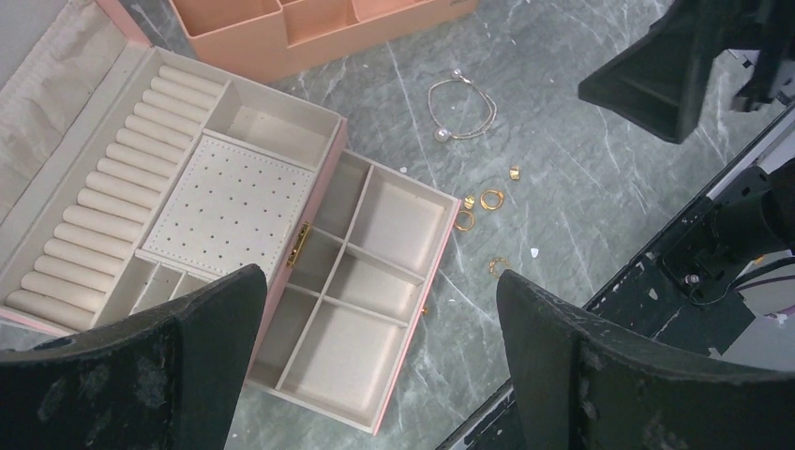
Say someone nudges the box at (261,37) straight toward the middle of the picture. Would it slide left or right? right
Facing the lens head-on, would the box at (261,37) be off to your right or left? right
